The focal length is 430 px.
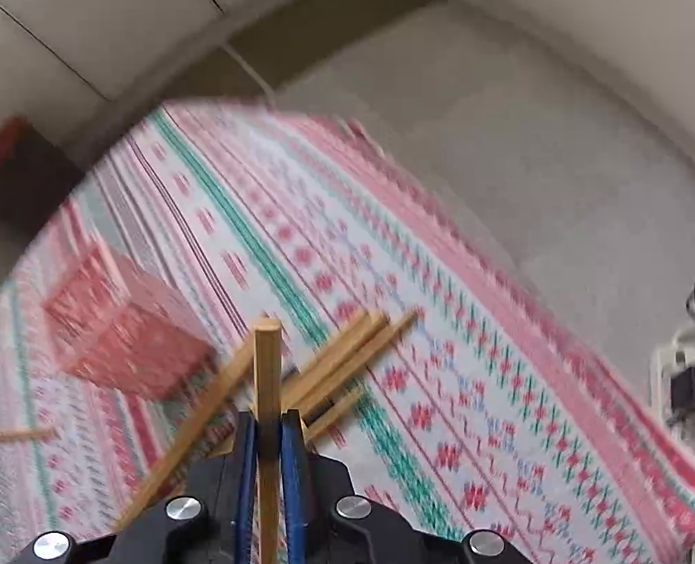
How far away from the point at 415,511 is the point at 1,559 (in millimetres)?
456

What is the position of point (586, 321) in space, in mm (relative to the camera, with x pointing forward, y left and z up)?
(465, -298, -40)

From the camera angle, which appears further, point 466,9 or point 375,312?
point 466,9

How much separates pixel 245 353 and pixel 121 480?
0.15m

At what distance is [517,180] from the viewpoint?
22.66 inches

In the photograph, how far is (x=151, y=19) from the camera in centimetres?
86.7

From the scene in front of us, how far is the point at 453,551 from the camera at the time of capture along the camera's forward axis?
0.227 ft

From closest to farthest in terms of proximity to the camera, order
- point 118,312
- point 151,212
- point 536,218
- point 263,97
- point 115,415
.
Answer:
point 118,312
point 115,415
point 151,212
point 536,218
point 263,97

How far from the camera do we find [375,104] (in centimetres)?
73.2

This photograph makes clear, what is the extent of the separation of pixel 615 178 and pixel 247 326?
1.817 feet

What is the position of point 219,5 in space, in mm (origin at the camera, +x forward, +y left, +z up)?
(936, 300, 755)

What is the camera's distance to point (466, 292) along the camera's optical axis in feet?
0.85

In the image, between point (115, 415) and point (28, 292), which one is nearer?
point (115, 415)

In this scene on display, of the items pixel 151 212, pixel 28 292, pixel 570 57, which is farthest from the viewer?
pixel 570 57

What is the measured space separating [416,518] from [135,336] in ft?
0.66

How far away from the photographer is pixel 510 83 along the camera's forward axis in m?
0.66

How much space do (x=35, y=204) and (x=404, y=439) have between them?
3.263ft

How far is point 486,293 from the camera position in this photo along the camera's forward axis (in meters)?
0.25

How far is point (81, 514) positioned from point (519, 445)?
348mm

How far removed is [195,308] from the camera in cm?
32.5

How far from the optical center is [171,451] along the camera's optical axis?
270mm

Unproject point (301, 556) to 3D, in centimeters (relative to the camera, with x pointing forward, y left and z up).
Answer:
(6.5, 0.6, -4.9)
